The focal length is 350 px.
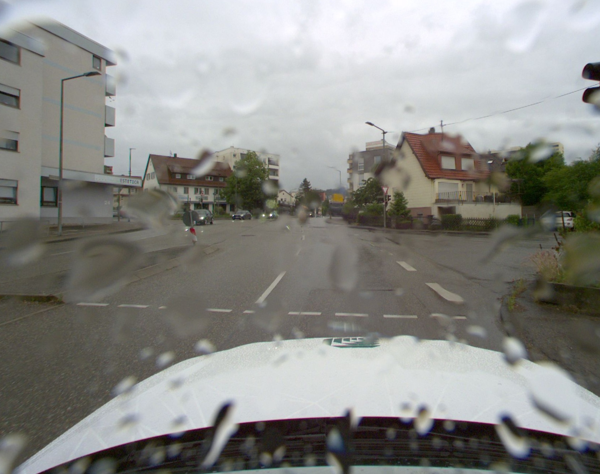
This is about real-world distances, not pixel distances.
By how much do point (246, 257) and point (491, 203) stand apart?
2407 centimetres

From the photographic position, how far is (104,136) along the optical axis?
108ft

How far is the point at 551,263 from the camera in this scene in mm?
5243

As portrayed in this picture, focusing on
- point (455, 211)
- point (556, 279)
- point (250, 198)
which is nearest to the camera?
point (556, 279)

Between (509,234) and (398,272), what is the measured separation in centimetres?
1562

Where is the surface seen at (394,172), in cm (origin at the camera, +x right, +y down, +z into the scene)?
(992, -656, 3438)

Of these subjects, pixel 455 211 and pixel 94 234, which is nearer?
pixel 94 234

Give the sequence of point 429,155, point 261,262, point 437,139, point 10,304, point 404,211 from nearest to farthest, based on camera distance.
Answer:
point 10,304
point 261,262
point 404,211
point 429,155
point 437,139

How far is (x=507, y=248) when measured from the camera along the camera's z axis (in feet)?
40.2

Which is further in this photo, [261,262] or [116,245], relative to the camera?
[116,245]

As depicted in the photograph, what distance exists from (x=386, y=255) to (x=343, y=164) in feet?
162

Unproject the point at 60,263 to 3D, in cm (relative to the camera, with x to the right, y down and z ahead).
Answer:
(-659, 67, 1087)

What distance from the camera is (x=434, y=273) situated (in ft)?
26.6

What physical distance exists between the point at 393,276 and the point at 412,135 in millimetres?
27910

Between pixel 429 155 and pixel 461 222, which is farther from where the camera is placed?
pixel 429 155

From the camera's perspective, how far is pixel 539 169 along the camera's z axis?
106ft

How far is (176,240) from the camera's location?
13.3 metres

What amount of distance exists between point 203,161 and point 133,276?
77504 millimetres

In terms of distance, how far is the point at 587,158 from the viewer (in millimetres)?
23510

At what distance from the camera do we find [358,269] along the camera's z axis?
29.0 ft

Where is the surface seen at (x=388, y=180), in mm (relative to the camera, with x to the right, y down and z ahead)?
(9599, -5901, 35510)

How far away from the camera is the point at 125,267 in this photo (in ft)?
29.2

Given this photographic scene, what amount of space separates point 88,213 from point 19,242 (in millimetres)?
15099
